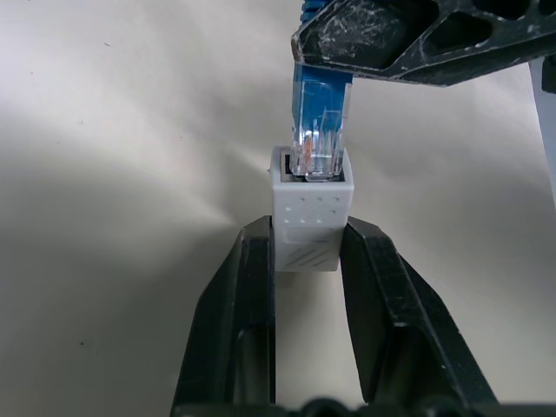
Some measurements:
Given the white coupler at (x=310, y=218) and pixel (x=241, y=116), the farther one from the lens is pixel (x=241, y=116).
The range from the camera to pixel (x=366, y=259) is 7.3 centimetres.
Pixel (x=422, y=281) and pixel (x=241, y=131) differ in depth, and the closer of them is pixel (x=422, y=281).
Pixel (x=194, y=185) lies at roughly 11.0 centimetres from the camera.
In terms of distance to the camera, between pixel (x=471, y=57) and pixel (x=202, y=208) the larger belongs to pixel (x=202, y=208).
